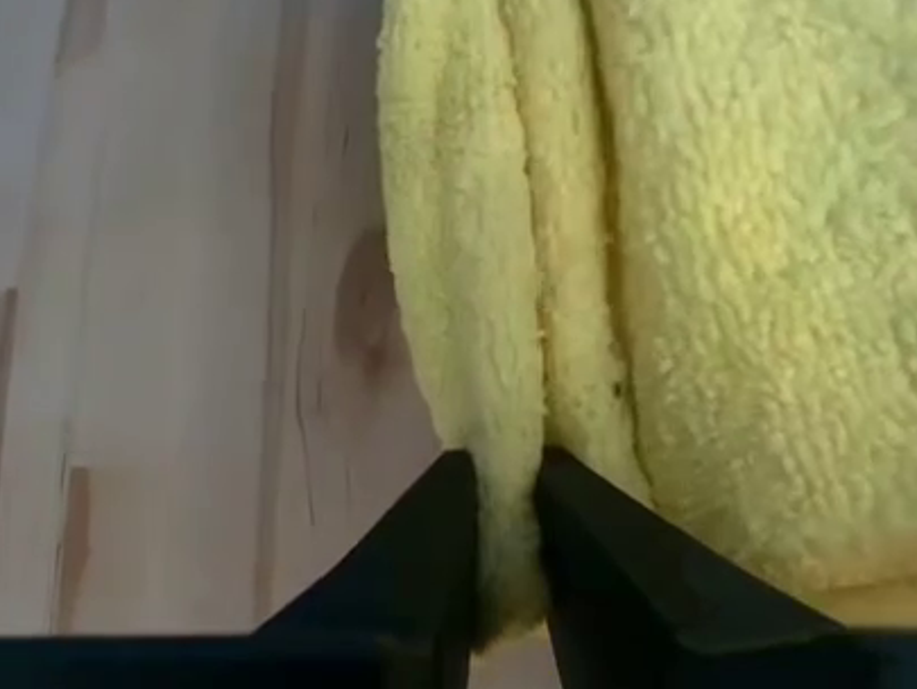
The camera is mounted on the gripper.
- which direction should the robot hand go, and how much, to face the bright yellow microfiber towel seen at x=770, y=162 straight on
- 33 mm right, 46 mm up
